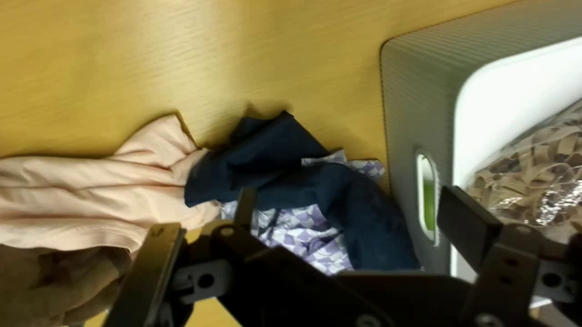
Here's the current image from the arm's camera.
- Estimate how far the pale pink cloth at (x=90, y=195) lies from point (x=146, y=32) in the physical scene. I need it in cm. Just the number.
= 18.0
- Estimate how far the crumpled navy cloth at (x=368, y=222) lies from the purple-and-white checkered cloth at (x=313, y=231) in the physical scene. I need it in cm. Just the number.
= 6.4
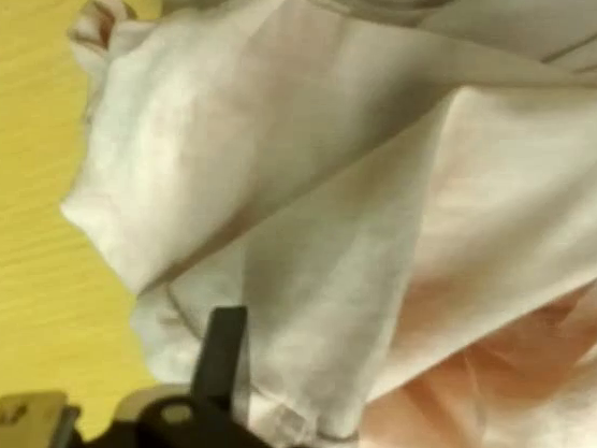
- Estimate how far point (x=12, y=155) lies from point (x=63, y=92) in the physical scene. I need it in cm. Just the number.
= 4.1
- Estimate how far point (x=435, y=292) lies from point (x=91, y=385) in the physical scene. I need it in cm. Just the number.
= 26.7
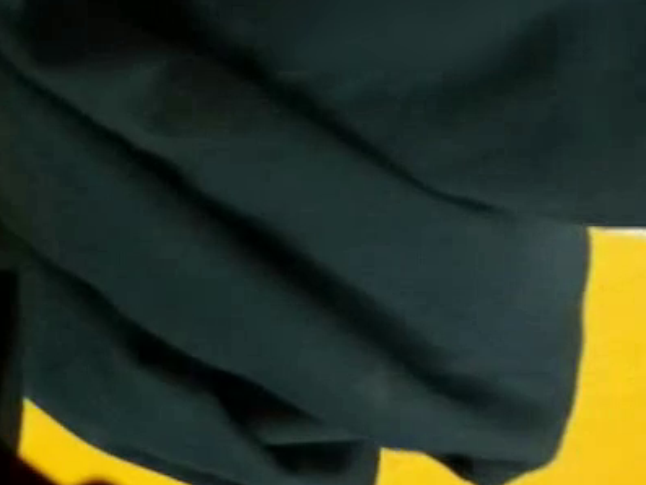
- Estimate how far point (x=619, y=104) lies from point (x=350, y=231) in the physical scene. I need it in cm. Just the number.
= 5.5
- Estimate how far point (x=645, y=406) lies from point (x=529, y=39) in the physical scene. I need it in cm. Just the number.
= 27.9
